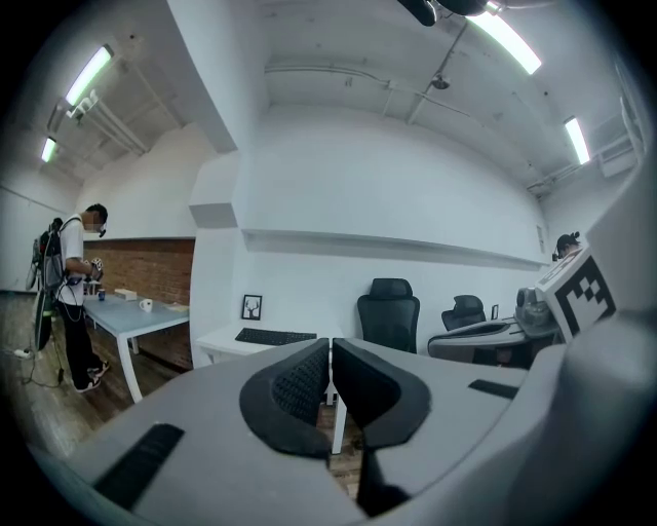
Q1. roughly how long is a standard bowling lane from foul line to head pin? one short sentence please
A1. it's about 60 feet, or a little over 18 meters.

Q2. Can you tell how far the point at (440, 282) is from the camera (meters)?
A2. ~1.4m.

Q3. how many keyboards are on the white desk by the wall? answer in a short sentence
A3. there is one keyboard on the desk.

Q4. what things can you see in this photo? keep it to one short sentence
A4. there are desks, office chairs, a keyboard, a small picture frame, a white mug, a brick wall section, ceiling lights and people.

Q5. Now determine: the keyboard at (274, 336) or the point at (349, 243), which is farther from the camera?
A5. The point at (349, 243).

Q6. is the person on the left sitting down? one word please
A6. no

